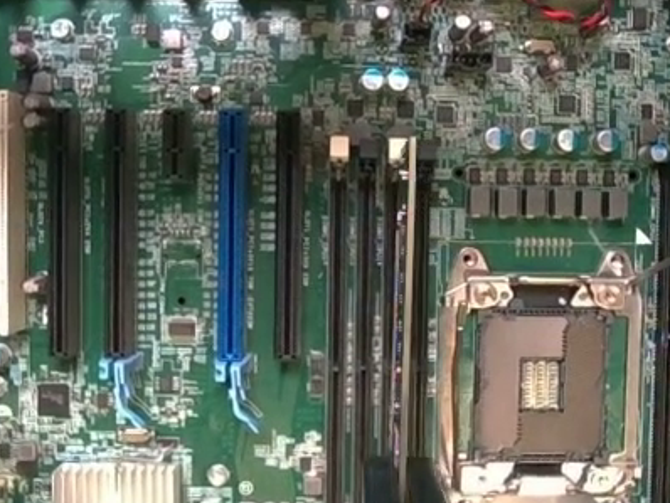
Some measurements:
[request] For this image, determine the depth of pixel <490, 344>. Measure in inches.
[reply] Maybe 9.8 in.
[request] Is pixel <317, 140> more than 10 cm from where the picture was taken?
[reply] yes
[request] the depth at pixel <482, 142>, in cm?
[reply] Estimated at 24.3 cm.
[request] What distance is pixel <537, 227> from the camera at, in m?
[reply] Roughly 0.248 m from the viewpoint.
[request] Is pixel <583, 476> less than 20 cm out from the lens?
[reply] no
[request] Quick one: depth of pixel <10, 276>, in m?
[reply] Maybe 0.235 m.
